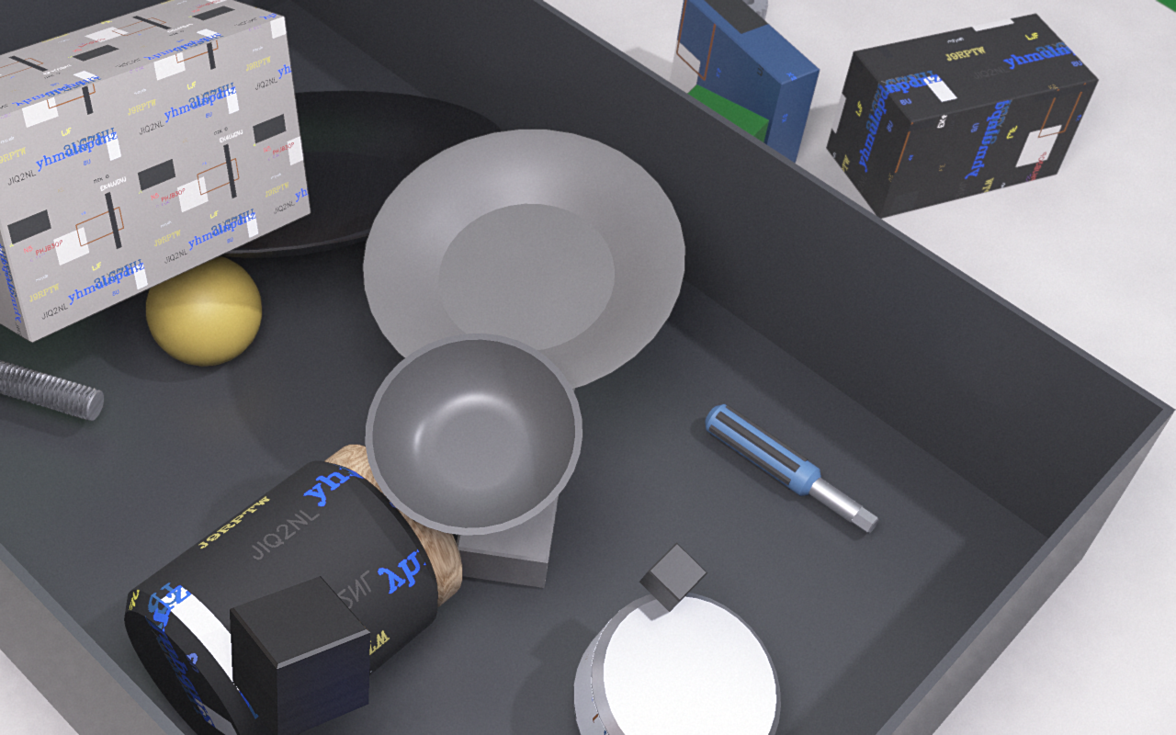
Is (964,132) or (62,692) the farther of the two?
(964,132)

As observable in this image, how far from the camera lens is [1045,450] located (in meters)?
0.719

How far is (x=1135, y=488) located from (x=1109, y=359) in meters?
0.089

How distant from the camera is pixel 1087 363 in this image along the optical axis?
0.672 m

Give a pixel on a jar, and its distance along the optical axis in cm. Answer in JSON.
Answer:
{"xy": [279, 554], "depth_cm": 60.0}

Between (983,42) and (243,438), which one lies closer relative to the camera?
(243,438)

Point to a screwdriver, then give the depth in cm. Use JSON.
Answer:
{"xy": [782, 463], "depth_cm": 74.5}

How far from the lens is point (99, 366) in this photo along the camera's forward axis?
0.765m

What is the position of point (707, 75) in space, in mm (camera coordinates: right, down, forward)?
(73, -177, 909)

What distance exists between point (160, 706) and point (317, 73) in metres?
0.430

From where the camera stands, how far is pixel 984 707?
27.11 inches

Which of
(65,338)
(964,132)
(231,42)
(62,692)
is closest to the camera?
(62,692)

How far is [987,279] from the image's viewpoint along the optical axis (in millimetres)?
869

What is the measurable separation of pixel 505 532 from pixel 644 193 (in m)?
0.173

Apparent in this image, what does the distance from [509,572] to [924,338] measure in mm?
232

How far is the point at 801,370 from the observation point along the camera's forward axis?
2.648 feet

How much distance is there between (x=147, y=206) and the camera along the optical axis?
0.654 meters

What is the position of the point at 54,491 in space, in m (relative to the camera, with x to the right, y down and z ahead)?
(-0.254, 0.059, 0.714)

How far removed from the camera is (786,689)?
68.2 cm
